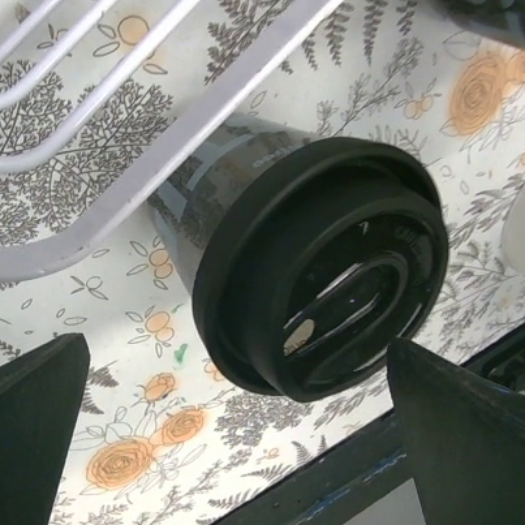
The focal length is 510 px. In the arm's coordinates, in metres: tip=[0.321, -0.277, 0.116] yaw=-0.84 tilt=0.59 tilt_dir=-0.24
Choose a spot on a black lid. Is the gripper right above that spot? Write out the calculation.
Black lid: pixel (312, 278)
Spot straight below the gripper: (235, 347)
Error right in the picture ≈ 0.018 m
Error up in the picture ≈ 0.024 m
Picture right, in the arm's axes = (cos(yaw), sin(yaw)) = (cos(-0.84), sin(-0.84)) = (0.667, -0.745)
Picture up, in the arm's axes = (-sin(yaw), cos(yaw)) = (0.745, 0.667)
Move = error right * picture right + error up * picture up = 0.018 * (0.667, -0.745) + 0.024 * (0.745, 0.667) = (0.030, 0.003) m
Target = tip + move = (0.321, -0.277) + (0.030, 0.003) = (0.351, -0.274) m
Length of the move = sqrt(0.030^2 + 0.003^2) = 0.030 m
Lined up (within 0.02 m)? 0.030 >= 0.02, so no
